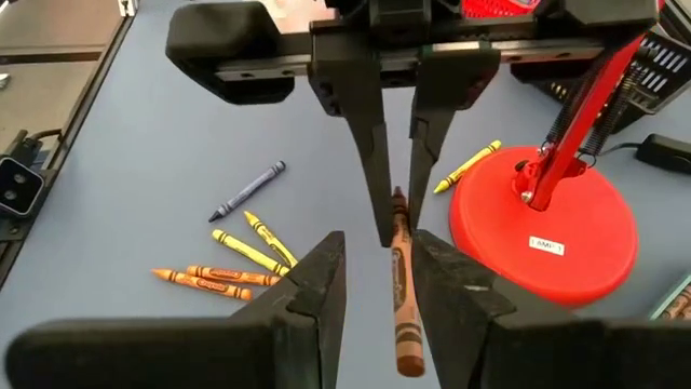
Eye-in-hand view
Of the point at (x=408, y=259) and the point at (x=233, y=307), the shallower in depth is the point at (x=408, y=259).
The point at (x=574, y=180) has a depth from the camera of 30.8 centimeters.
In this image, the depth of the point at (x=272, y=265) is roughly 29.9 centimeters.
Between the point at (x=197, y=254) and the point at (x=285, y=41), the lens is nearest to the point at (x=285, y=41).
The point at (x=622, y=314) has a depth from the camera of 27.2 centimeters.
